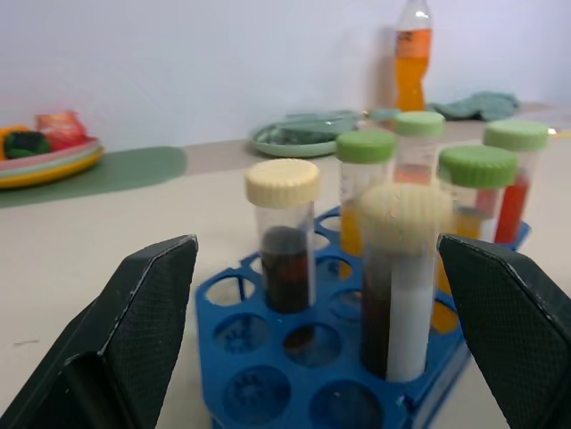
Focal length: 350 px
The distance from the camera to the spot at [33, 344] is 23.8 centimetres.
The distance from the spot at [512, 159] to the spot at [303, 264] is 10.9 centimetres.
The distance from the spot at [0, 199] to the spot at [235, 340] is 50.6 centimetres.
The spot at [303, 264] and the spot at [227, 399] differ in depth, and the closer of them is the spot at [227, 399].
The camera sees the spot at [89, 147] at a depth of 56.9 centimetres.
